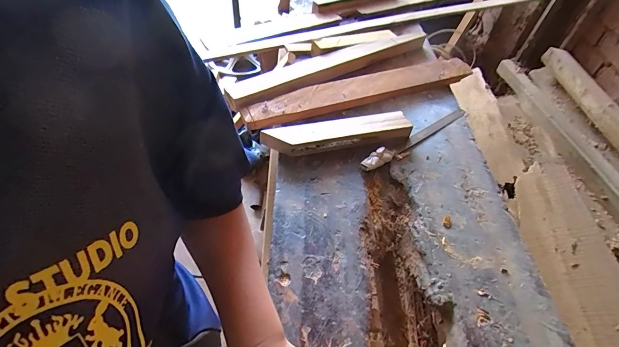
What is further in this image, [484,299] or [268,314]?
[484,299]

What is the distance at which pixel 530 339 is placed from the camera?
1.397 feet

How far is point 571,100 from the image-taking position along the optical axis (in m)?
1.270

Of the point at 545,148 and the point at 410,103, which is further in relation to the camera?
the point at 545,148

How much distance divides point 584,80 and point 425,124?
96.9 centimetres

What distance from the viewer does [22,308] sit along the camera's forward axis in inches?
5.82

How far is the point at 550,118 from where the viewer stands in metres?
1.100

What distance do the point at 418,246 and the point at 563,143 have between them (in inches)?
35.08

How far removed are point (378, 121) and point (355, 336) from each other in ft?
1.272

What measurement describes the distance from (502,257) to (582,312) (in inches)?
16.13

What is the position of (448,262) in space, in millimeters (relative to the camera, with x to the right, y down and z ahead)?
(204, 131, 495)

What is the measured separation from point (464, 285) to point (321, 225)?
219mm

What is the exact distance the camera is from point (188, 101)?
0.232 metres

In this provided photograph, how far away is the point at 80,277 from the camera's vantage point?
164mm

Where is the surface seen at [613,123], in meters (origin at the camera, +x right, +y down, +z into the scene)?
(0.984, -0.161, 1.090)

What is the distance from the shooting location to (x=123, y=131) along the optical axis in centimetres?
23.5

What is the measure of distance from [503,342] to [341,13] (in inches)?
37.40

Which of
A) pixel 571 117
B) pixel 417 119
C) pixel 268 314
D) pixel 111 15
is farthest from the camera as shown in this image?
pixel 571 117

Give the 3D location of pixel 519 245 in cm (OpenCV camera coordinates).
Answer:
(32.4, 11.2, 52.2)

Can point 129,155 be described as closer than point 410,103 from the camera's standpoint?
Yes

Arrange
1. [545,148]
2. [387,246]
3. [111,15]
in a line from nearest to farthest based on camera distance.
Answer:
[111,15] < [387,246] < [545,148]

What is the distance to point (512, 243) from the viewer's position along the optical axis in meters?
0.524

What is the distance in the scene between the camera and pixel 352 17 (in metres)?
1.033
